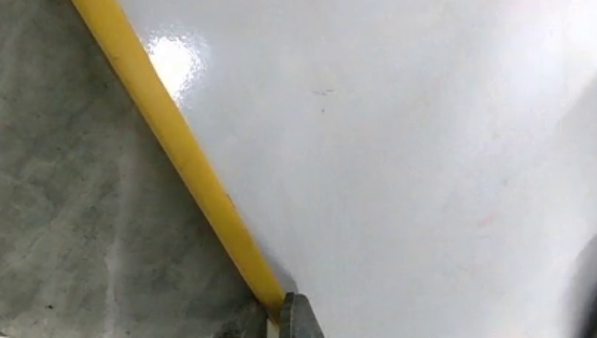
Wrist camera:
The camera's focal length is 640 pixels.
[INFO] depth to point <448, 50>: 139 mm.
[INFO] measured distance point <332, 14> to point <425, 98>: 31 mm.
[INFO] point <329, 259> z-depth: 151 mm.
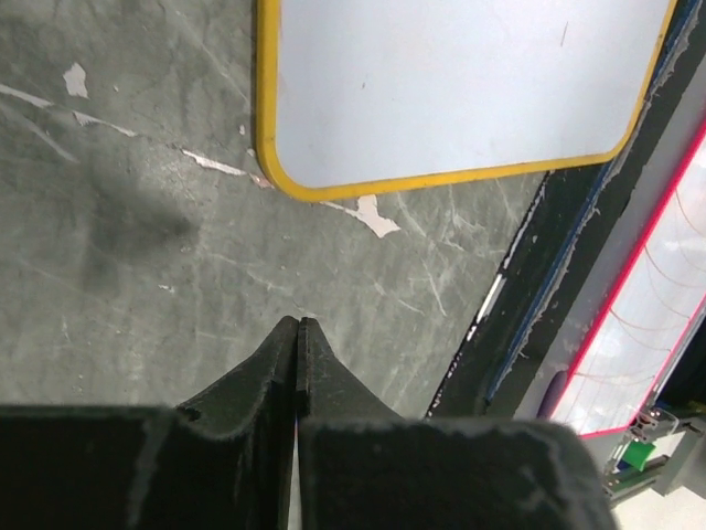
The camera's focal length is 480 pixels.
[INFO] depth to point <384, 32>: 184 mm.
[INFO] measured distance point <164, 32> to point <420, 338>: 211 mm.
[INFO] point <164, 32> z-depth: 138 mm.
